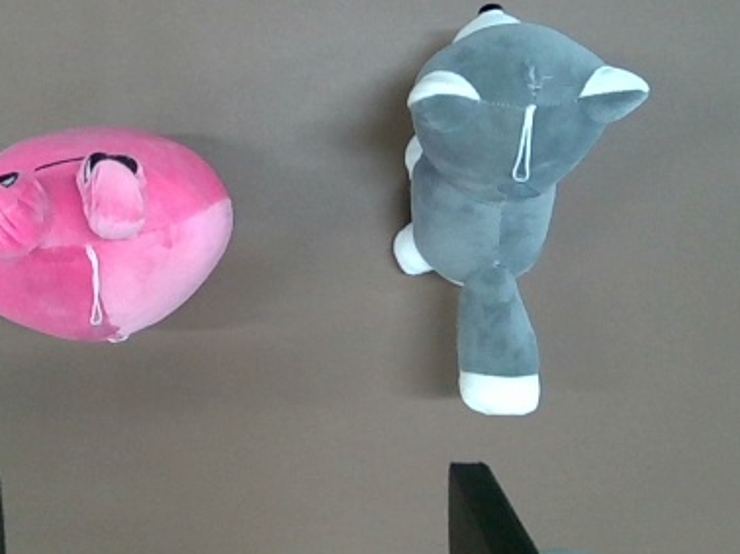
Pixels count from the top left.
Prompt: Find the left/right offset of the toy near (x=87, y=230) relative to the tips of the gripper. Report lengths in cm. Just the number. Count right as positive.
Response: -9.8

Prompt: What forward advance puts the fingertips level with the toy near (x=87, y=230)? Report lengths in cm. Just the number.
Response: 28.5

